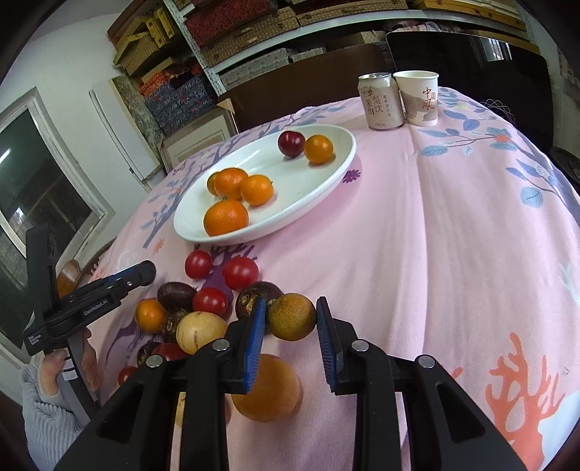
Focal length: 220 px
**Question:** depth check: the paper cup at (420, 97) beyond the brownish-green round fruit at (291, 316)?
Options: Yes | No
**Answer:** Yes

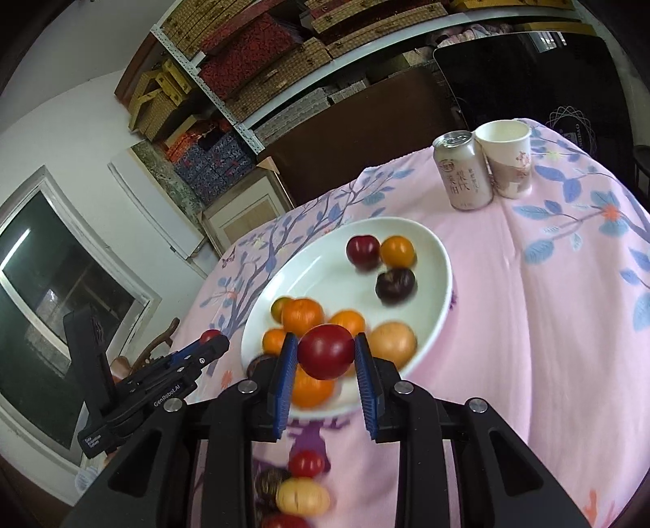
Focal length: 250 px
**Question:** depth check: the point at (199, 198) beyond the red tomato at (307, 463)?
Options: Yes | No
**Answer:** Yes

